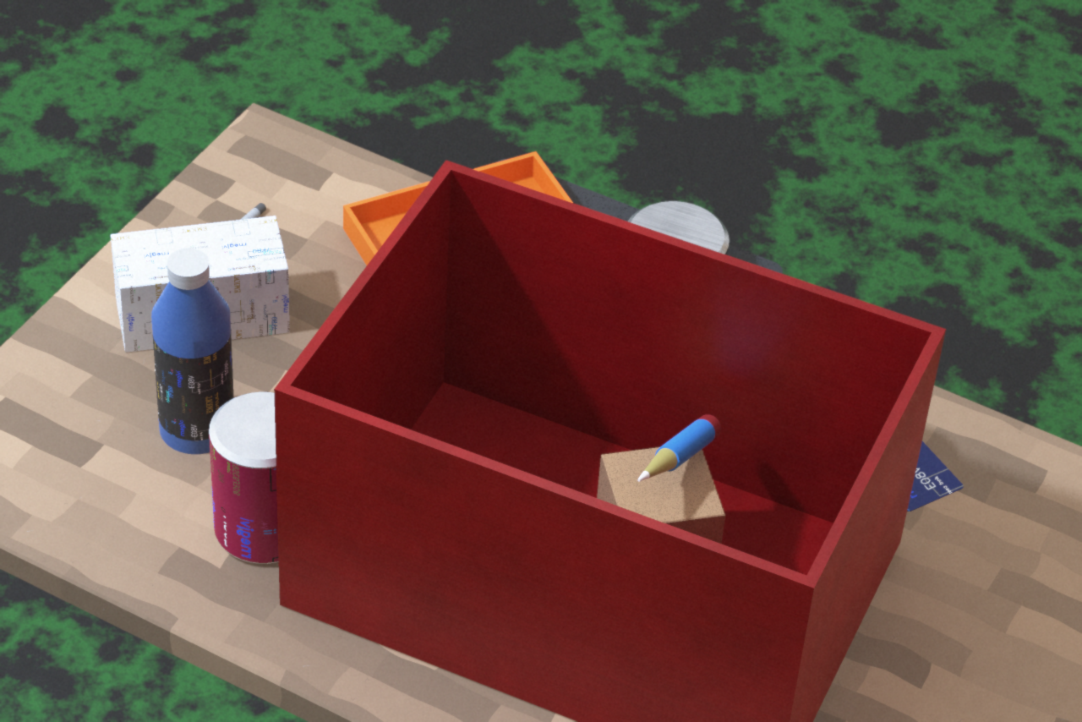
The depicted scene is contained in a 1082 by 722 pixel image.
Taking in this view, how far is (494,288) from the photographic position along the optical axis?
6.692ft

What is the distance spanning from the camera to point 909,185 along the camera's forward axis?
3369mm

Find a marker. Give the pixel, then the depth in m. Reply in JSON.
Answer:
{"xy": [683, 446], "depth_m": 1.947}

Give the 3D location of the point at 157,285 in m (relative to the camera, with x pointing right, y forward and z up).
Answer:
(-0.292, 2.101, 0.058)

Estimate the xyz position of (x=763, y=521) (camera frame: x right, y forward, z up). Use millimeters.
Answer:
(165, 2045, -119)

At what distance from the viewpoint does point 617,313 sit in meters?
2.001

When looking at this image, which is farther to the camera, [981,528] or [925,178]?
[925,178]

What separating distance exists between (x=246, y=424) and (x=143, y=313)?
0.216 metres

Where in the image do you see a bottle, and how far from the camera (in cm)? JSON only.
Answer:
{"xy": [191, 352], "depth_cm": 199.5}

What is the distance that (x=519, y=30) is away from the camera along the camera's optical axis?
354.8 centimetres

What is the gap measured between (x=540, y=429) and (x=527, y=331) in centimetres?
8.8

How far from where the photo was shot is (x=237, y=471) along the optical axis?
192.8cm

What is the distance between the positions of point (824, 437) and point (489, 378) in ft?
0.895

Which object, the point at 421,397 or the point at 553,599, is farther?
the point at 421,397

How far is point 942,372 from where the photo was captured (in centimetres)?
314.1

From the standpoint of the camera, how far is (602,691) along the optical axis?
6.148ft

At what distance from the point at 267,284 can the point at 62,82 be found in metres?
1.388

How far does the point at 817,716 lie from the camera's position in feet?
6.312

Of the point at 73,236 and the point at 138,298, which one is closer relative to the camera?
the point at 138,298
